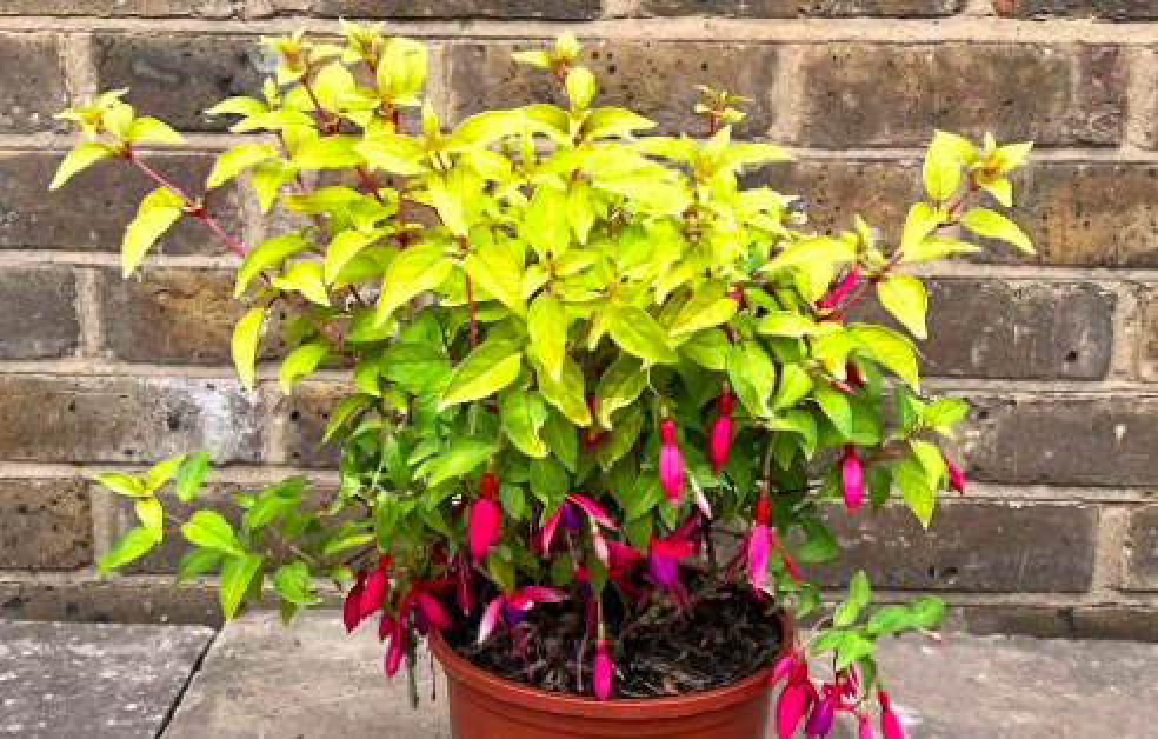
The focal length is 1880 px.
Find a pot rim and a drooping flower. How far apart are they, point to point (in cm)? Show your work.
Pot rim: pixel (608, 707), depth ≈ 103.7 cm
Drooping flower: pixel (483, 518), depth ≈ 98.4 cm
Offset across the image ≈ 12.6 cm
Depth offset = 103.7 - 98.4 = 5.3 cm
Distance = √(offset across the image² + depth offset²) = √(12.6² + 5.3²) = 13.7 cm
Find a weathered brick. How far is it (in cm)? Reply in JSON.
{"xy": [959, 95], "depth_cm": 134.3}
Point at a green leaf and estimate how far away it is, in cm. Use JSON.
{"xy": [549, 333], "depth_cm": 93.1}
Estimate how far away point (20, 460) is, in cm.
144.1
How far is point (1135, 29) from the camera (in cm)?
133.0
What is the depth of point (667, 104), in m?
1.35
